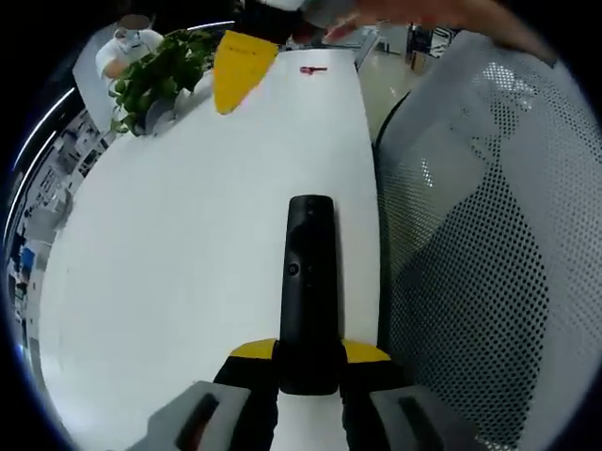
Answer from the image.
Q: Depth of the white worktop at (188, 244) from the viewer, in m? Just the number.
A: 0.172
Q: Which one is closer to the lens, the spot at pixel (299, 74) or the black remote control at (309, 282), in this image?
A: black remote control at (309, 282)
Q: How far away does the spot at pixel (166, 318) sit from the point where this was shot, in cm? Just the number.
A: 13.7
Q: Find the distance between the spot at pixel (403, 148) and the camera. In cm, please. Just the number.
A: 17.7
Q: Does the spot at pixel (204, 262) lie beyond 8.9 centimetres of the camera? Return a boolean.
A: True
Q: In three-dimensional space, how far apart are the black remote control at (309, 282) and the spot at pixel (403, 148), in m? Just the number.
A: 0.166
